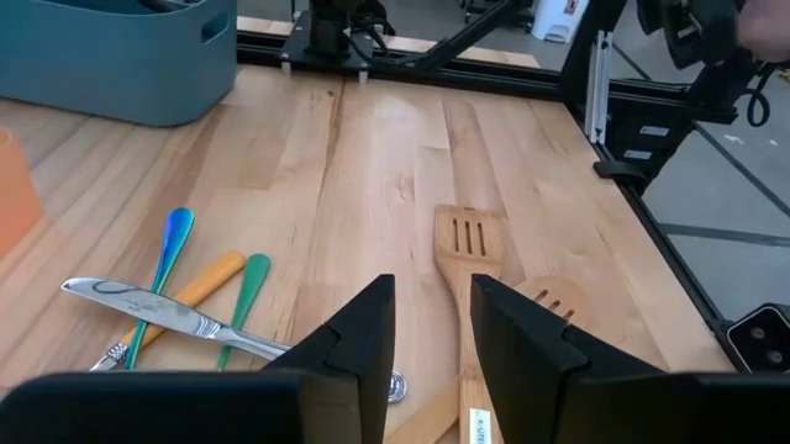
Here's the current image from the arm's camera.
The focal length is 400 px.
Trimming the picture strip by strip from its top, does the cutlery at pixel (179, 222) survive longer than the blade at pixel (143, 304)?
no
If the gripper pushed the cutlery sideways away from itself, which way would the cutlery slide, right or left, from the camera's view?
left
